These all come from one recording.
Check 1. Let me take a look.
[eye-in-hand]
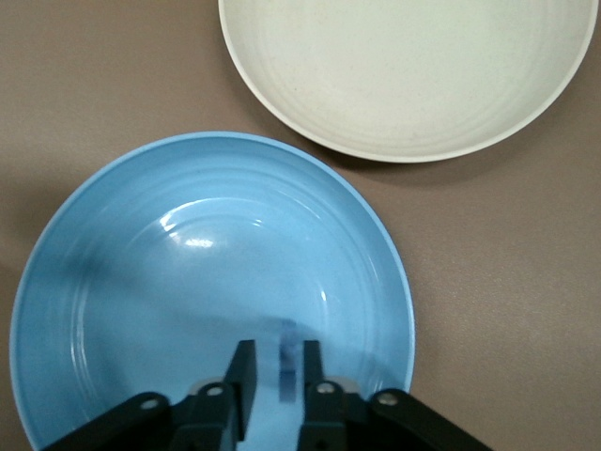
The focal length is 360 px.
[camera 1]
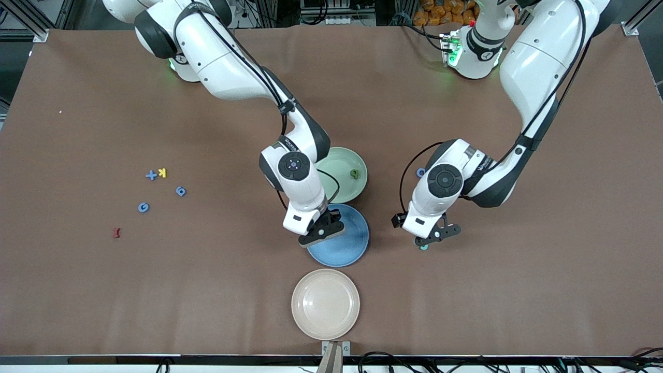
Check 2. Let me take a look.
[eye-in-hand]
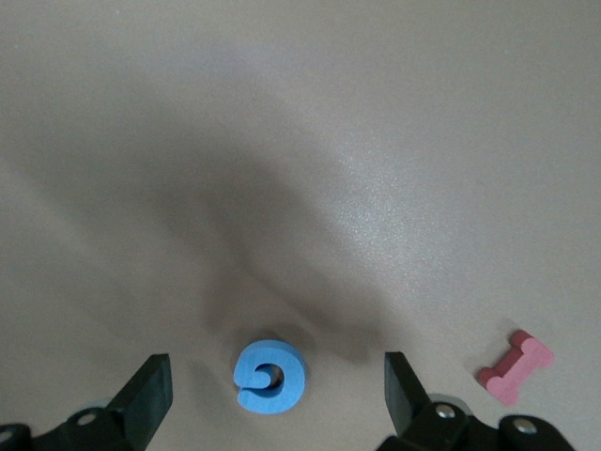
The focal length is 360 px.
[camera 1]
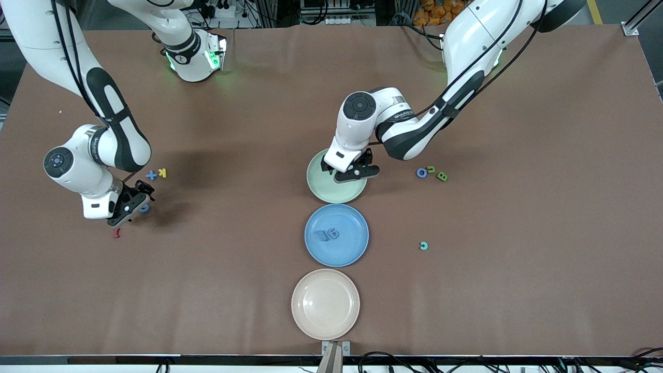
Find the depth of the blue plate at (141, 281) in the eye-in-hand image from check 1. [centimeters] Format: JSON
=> {"answer_cm": 20.2}
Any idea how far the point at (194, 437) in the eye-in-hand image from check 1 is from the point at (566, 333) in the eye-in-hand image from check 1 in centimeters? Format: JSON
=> {"answer_cm": 19.6}
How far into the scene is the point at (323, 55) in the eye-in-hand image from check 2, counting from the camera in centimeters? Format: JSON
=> {"answer_cm": 15.0}
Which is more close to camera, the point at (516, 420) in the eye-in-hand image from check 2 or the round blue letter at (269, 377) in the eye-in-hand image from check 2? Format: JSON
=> {"answer": "point at (516, 420) in the eye-in-hand image from check 2"}
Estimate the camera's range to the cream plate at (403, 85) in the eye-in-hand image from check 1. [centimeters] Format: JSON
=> {"answer_cm": 20.9}
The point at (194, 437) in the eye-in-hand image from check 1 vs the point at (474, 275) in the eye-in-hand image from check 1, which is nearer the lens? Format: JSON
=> {"answer": "point at (194, 437) in the eye-in-hand image from check 1"}
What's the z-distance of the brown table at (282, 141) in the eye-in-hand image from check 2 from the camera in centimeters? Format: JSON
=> {"answer_cm": 15.3}
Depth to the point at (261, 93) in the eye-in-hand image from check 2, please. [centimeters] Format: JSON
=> {"answer_cm": 15.1}
